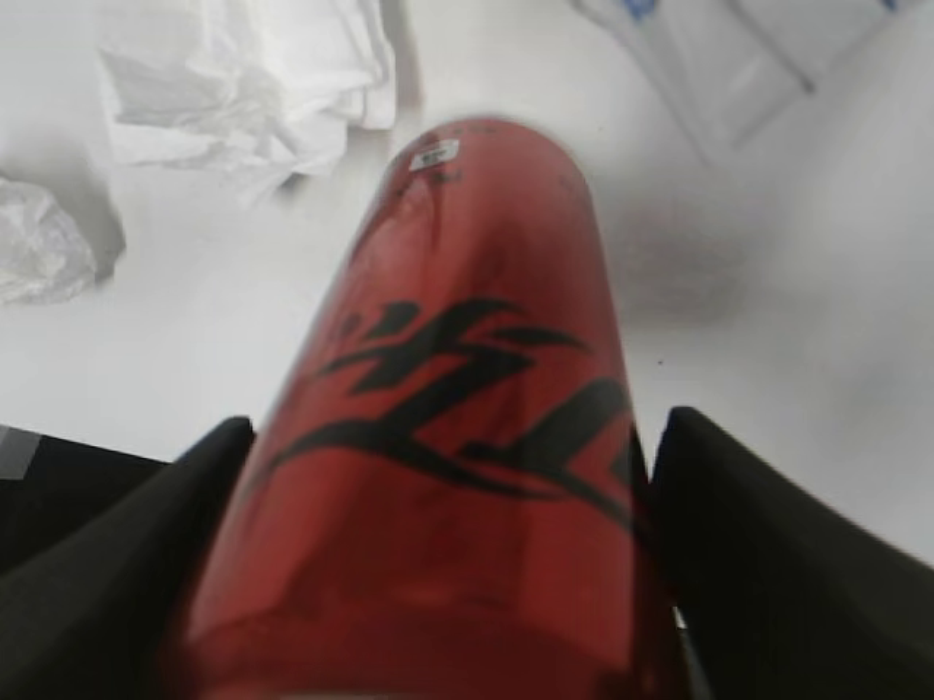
Point to the cola. -> (467, 366)
